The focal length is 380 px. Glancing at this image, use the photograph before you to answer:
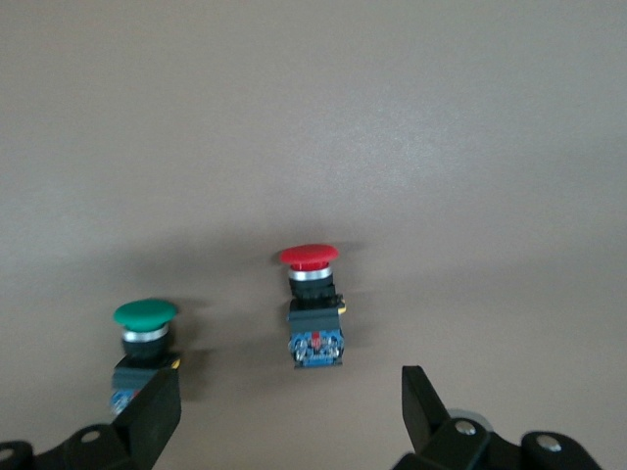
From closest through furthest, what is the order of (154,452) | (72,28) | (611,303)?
1. (154,452)
2. (72,28)
3. (611,303)

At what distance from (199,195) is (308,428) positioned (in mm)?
192

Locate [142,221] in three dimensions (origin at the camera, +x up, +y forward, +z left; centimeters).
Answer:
(1.1, 26.9, 12.3)

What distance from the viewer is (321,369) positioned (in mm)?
282

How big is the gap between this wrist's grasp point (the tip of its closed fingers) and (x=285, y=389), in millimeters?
132

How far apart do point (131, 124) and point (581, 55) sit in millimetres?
314

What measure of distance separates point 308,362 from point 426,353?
9.1 cm

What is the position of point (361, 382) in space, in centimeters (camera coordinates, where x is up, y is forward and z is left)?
(-10.9, 28.3, -3.5)

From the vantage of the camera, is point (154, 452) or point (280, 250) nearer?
point (154, 452)

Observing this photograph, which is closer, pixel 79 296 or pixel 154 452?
pixel 154 452

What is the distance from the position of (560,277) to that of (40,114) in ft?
1.271

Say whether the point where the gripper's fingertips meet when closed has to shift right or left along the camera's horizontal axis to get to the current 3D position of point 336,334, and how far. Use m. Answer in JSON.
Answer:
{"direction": "right", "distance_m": 0.025}

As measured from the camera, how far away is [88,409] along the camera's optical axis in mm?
283

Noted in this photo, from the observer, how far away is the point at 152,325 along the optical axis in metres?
0.251

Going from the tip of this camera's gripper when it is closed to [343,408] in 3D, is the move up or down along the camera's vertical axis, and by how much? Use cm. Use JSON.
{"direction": "down", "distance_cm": 7.0}

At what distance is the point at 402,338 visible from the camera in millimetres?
279

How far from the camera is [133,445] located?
113 mm

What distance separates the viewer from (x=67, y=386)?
0.281 metres

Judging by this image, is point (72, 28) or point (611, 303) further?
point (611, 303)

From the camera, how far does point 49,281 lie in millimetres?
273

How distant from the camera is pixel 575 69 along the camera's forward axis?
0.259 metres

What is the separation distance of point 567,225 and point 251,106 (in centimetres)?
24.0

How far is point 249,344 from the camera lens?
27.9 cm

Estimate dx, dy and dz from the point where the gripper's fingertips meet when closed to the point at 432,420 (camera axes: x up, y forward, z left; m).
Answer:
(0.004, -0.051, -0.046)

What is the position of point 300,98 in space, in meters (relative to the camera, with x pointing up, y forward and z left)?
(0.095, 0.260, 0.011)

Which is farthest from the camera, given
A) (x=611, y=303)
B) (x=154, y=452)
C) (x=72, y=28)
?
(x=611, y=303)

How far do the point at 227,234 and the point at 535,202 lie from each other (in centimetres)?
22.1
